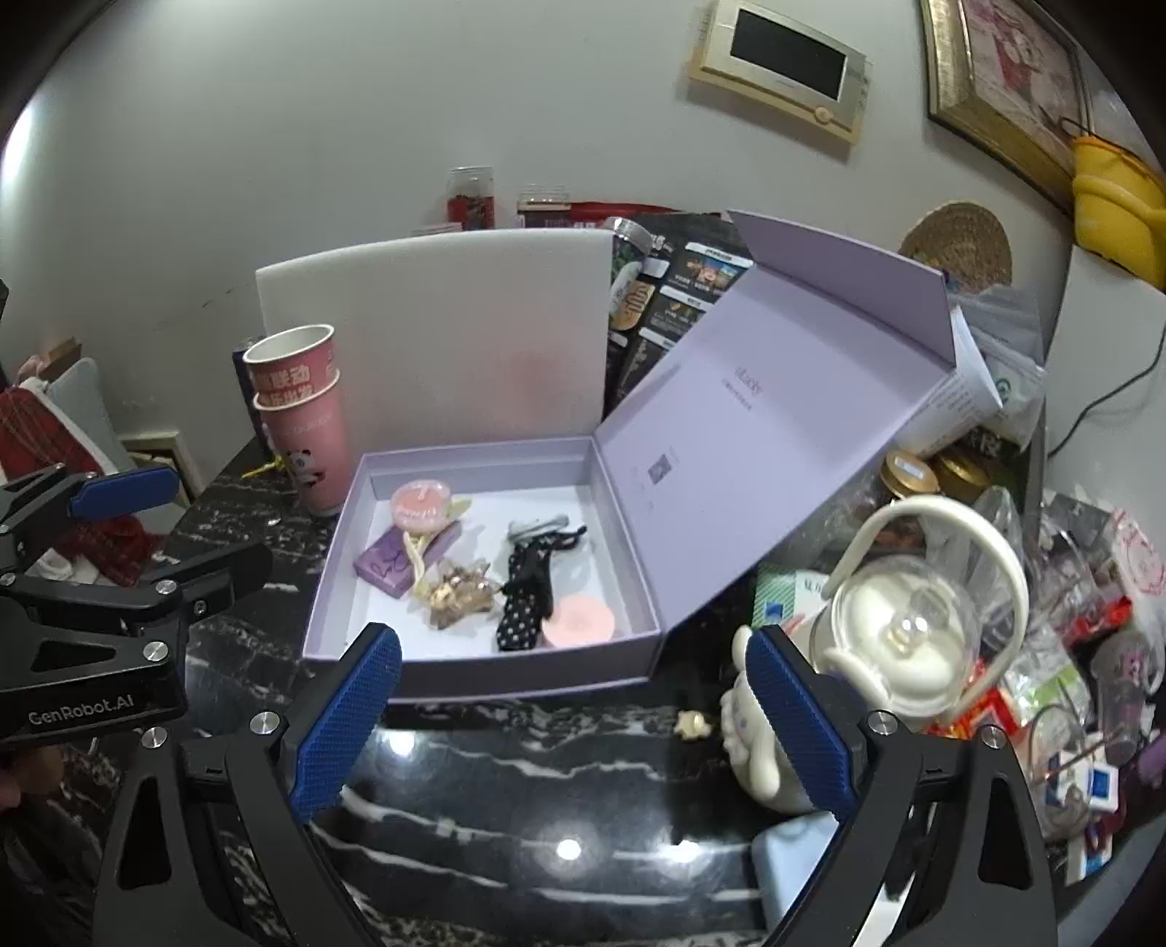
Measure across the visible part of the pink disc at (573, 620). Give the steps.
True size ~ 4.9 cm
Opposite edges: (543, 624), (614, 616)
Size in the image = sqrt((614 - 543)**2 + (624 - 616)**2) = 71 px
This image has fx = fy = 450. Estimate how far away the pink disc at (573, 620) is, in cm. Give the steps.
Depth = focal length * true size / size in the image = 450 * 4.9 / 71 = 31.1 cm
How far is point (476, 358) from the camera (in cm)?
37.0
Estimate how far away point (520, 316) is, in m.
0.347
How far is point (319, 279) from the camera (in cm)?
32.4
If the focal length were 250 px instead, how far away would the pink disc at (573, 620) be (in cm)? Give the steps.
Depth = focal length * true size / size in the image = 250 * 4.9 / 71 = 17.3 cm
